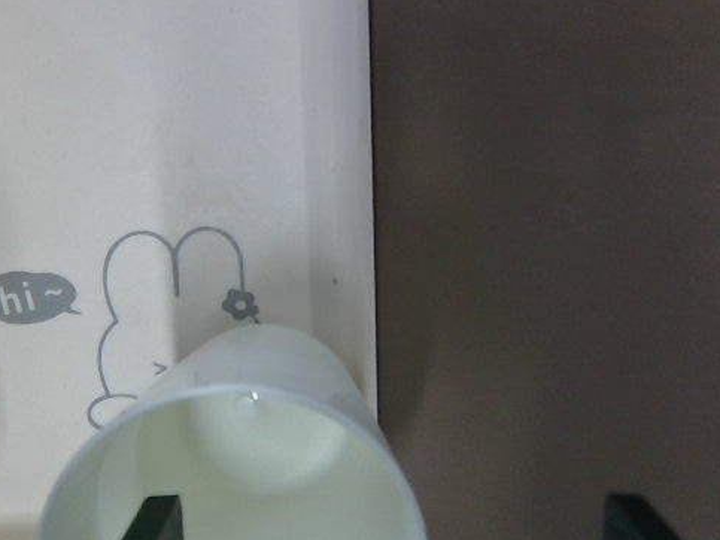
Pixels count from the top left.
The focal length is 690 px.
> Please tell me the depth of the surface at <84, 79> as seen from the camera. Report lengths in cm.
The surface at <84, 79> sits about 19.5 centimetres away.
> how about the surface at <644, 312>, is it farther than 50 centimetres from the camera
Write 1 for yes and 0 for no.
0
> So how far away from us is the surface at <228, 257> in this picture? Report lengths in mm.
Around 206 millimetres.
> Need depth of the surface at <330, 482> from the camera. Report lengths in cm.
Somewhere near 21.5 centimetres.
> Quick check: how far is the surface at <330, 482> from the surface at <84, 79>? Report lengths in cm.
About 14.0 centimetres apart.
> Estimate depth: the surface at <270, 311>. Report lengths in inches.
8.3 inches.
